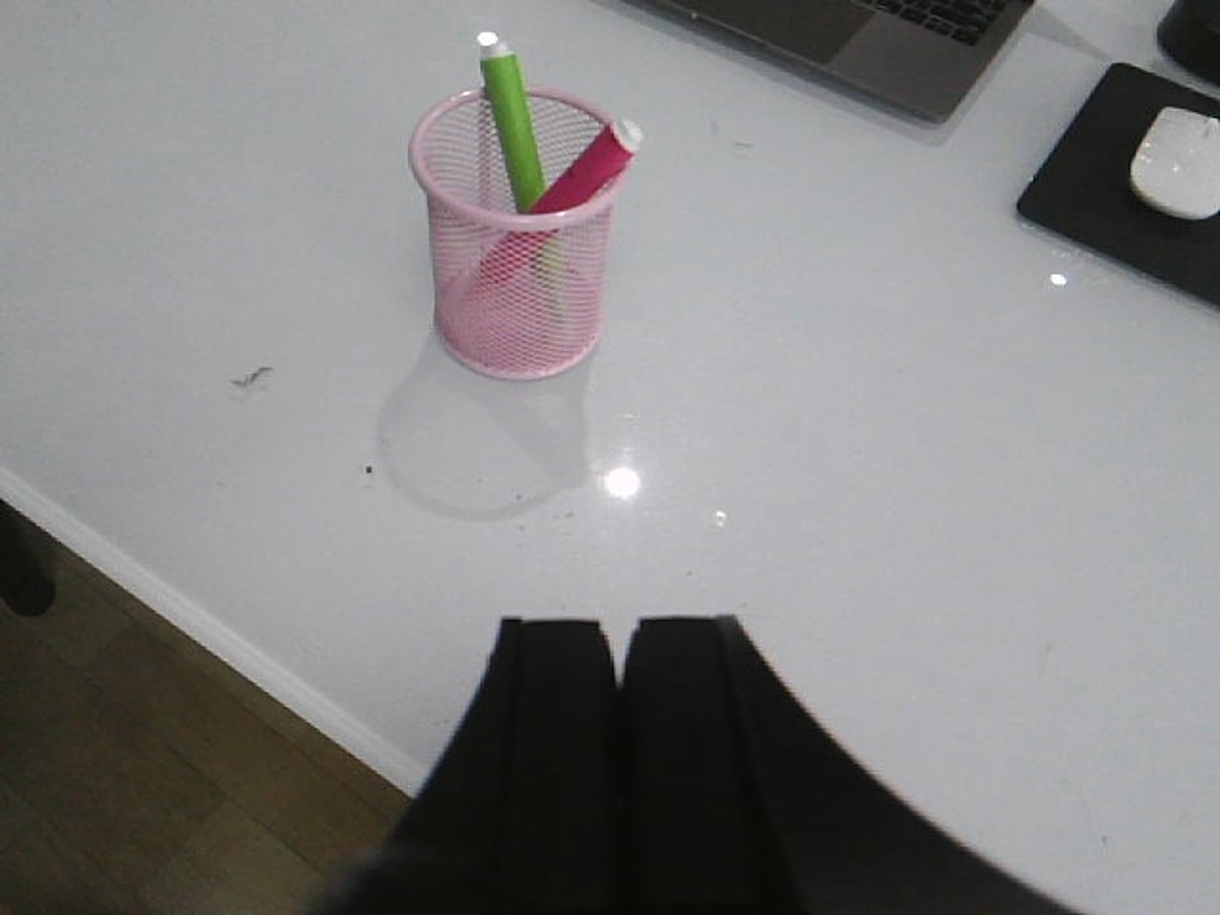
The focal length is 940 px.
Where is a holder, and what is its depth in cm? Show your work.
Pixel: (519, 267)
Endpoints: (429, 215), (607, 249)
Size in the image = √((607 - 429)² + (249 - 215)²) = 181 px
Physical size ≈ 7.6 cm
Distance from the camera = focal length × physical size / size in the image = 940 × 7.6 / 181 = 39.5 cm
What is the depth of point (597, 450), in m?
0.419
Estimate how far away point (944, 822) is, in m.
0.337
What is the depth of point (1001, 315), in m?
0.492
